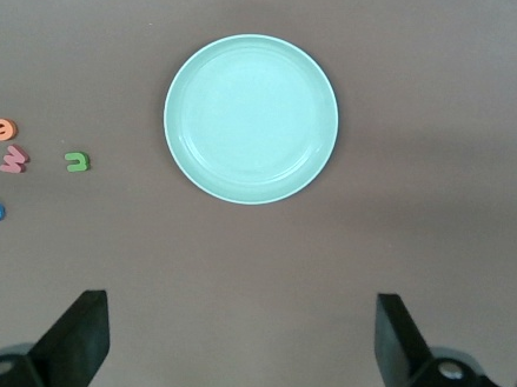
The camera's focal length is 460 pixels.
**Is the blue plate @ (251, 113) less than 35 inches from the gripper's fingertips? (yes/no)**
yes

